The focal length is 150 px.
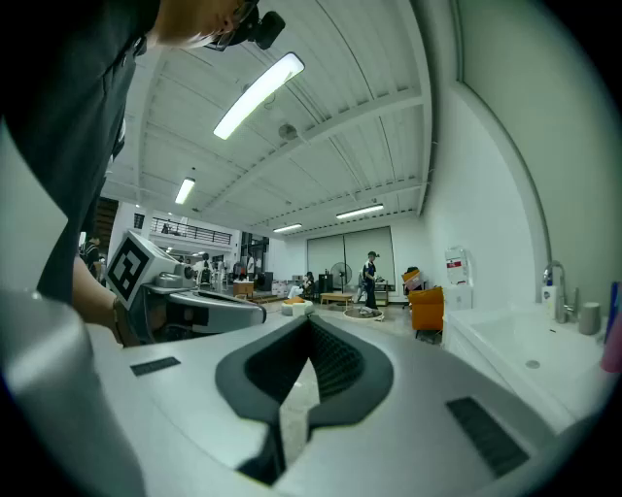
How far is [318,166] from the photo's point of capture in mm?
2327

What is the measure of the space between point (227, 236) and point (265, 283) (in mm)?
2445

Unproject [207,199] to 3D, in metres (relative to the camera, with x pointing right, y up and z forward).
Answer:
(-2.579, 1.121, 3.110)

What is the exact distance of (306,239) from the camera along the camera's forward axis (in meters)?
5.453

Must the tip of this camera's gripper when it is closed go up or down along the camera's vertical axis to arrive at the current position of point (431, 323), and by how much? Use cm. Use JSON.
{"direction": "down", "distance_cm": 105.4}

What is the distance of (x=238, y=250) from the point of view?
5507 mm

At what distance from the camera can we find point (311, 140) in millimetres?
1582

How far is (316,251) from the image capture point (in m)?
5.301

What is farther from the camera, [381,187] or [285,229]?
[285,229]

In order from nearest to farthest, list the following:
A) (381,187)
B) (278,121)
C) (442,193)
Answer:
(278,121), (442,193), (381,187)

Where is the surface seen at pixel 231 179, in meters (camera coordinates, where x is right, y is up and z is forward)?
(-1.532, 1.261, 2.481)

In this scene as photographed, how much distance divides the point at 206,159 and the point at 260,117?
1.224 m

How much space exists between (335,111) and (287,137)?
25.74 inches

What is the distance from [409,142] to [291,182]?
215.9 centimetres

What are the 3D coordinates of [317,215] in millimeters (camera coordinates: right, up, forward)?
(167, 862, 4198)

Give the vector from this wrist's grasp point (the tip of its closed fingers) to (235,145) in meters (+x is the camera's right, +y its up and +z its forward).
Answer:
(-1.073, 1.472, 1.610)

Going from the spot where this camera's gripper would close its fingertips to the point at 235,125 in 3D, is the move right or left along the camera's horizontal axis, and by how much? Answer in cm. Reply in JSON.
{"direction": "left", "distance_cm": 77.2}

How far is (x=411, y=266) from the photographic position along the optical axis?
12.177 feet

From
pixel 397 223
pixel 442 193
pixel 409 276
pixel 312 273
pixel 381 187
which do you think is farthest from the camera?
pixel 312 273

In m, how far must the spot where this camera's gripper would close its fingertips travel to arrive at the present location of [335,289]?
4.867

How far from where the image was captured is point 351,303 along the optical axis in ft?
12.861

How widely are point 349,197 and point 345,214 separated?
41.9 centimetres

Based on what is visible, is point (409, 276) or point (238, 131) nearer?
point (238, 131)

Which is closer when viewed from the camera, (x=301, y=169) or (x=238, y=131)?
(x=238, y=131)

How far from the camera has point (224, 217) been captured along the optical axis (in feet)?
14.224

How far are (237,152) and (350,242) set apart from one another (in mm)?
4031

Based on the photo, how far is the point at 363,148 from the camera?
187.5 cm
